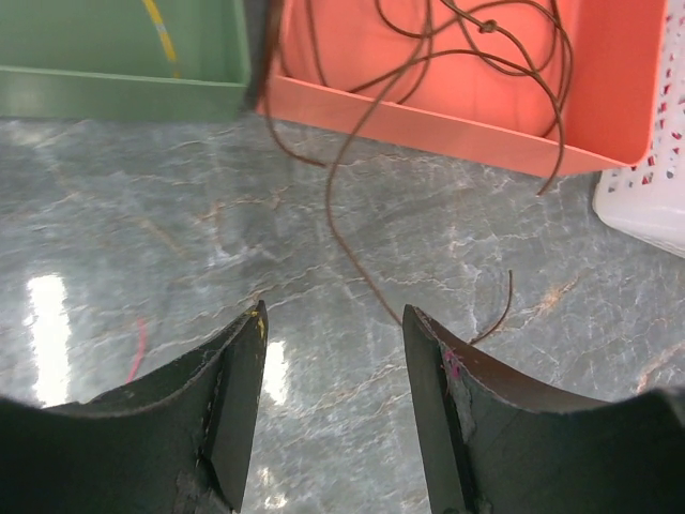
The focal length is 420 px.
### Which way must you shift to be aligned with the orange tray near column 465, row 96: left or right? Return JSON.
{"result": "right"}

### Is the green tray near column 77, row 58 positioned to the left or right of the gripper in this frame? Return JSON.
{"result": "left"}

### Compute the lateral displacement of the white basket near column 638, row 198 from the center of the fingertips. I need it in centimeters. Return JSON. Use signs: + is left.
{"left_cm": -17.3}

### Quick one: depth of the white basket? I need it in centimeters. Return JSON.
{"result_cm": 23.6}

### Tell me the distance from the viewpoint to the green tray near column 77, row 58. I need it in centimeters. Return JSON.
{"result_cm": 18.2}

### Question for the scene: gripper goes 7 centimetres ahead in its facing direction — is the orange tray near column 465, row 96 still beyond it? Return JSON.
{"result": true}

